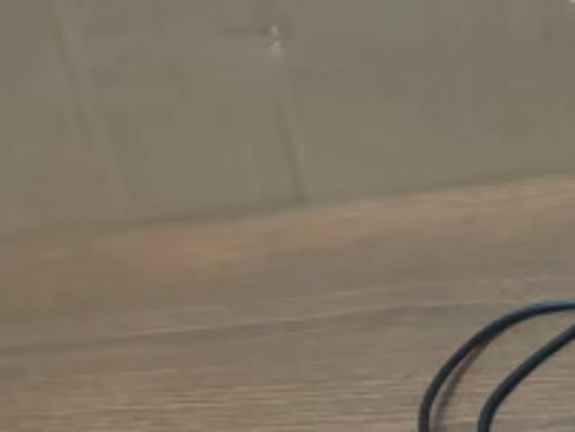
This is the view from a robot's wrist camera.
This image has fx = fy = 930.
(1) What distance is pixel x=32, y=41 from the camera at in mm?
Solution: About 658 mm
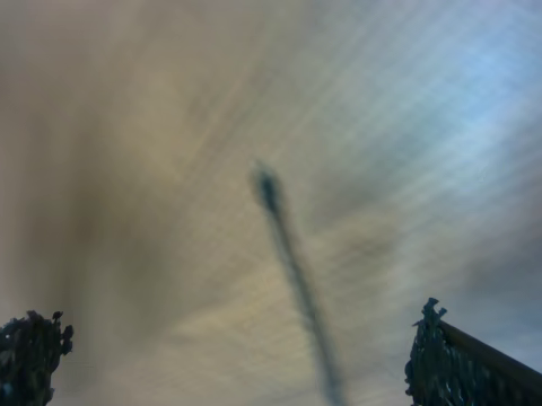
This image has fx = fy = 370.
(2) What distance is pixel x=151, y=276 from the camera at in mm?
Solution: About 310 mm
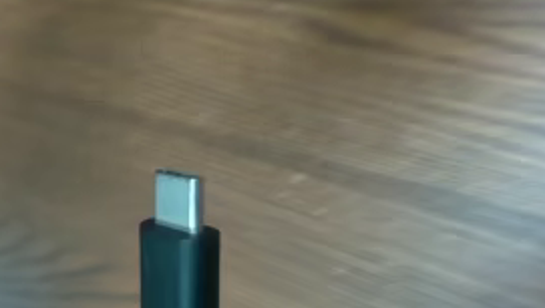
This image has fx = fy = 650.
(3) What distance is pixel x=202, y=158 from the camera at in mm?
Solution: About 352 mm
